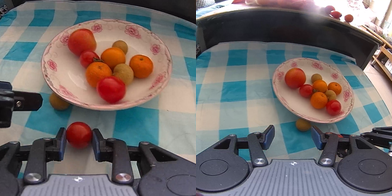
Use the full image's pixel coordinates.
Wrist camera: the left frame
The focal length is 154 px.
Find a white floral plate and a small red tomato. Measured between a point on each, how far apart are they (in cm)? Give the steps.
White floral plate: pixel (60, 79), depth ~ 20.7 cm
Small red tomato: pixel (78, 134), depth ~ 13.3 cm
Gap across the image ~ 6.2 cm
Depth gap = 20.7 - 13.3 = 7.4 cm
Distance = sqrt(gap across the image**2 + depth gap**2) = sqrt(6.2**2 + 7.4**2) = 9.7 cm
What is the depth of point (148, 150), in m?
0.080
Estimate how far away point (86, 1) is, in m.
0.291
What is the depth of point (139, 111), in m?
0.179
